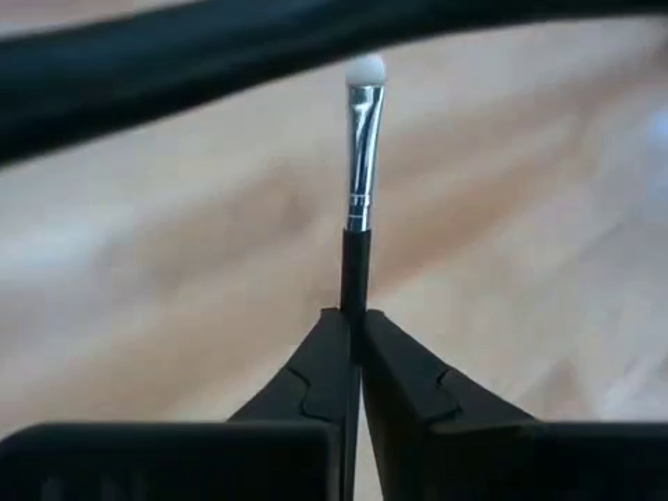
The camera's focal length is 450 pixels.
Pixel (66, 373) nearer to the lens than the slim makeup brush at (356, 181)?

No.

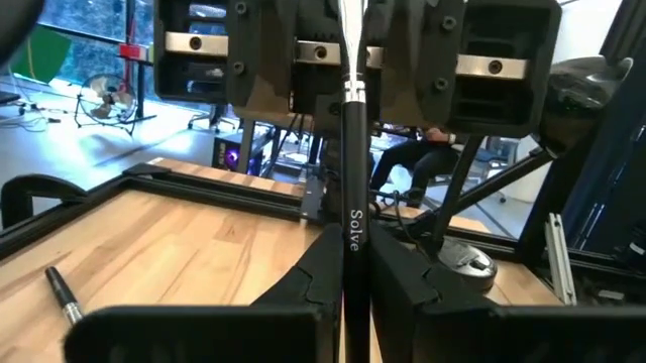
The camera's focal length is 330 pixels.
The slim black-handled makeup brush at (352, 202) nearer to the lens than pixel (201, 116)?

Yes.

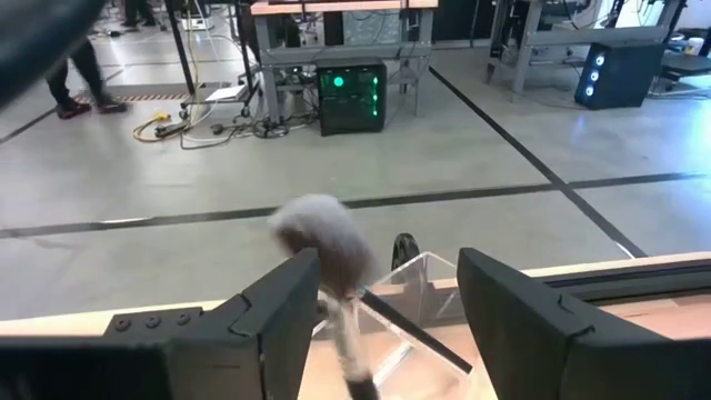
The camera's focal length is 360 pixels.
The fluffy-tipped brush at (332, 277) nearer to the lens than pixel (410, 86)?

Yes.

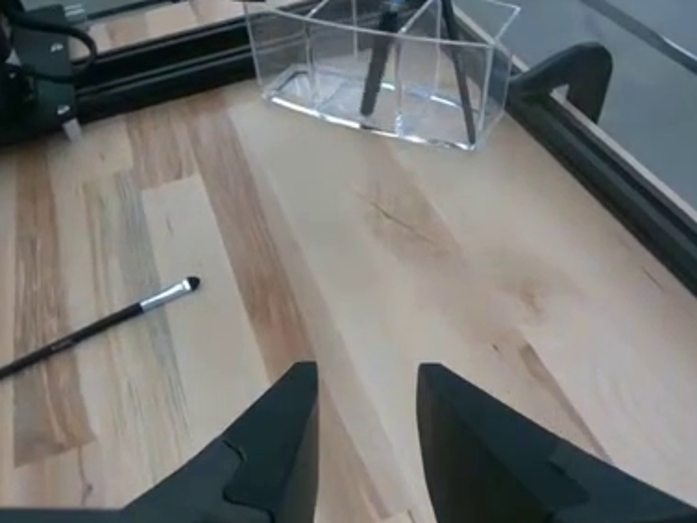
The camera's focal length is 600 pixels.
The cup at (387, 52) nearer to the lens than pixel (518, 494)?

No.

